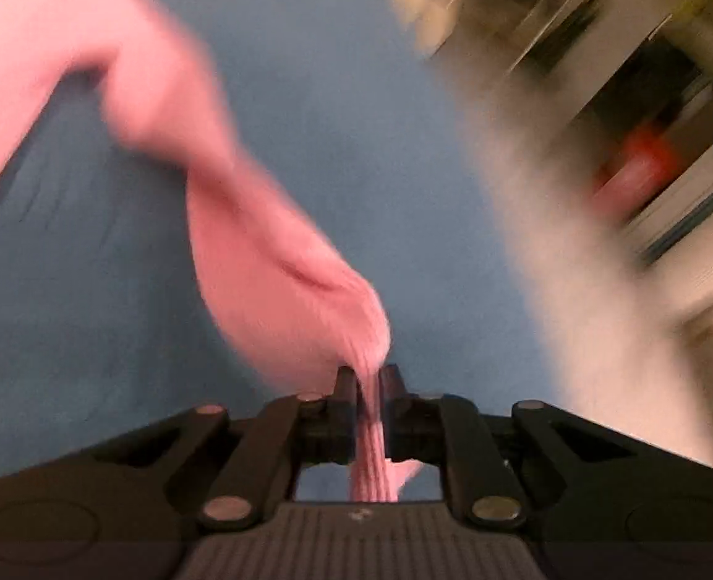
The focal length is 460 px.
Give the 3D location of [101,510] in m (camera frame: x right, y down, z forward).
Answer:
(-0.037, 0.032, 0.055)

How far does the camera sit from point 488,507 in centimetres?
5.9

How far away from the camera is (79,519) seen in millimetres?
52

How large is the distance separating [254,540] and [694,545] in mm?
60

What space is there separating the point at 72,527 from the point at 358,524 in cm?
4.1

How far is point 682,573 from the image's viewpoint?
3.9 cm

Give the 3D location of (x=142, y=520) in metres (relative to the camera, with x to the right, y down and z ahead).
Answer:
(-0.030, 0.032, 0.054)

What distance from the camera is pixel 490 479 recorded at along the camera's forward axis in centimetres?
6.7

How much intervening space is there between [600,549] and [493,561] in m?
0.015

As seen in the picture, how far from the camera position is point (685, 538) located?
1.76 inches

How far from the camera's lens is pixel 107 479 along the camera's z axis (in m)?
0.062

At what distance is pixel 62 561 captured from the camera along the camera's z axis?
4.4 cm

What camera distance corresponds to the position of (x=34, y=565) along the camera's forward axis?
0.136ft
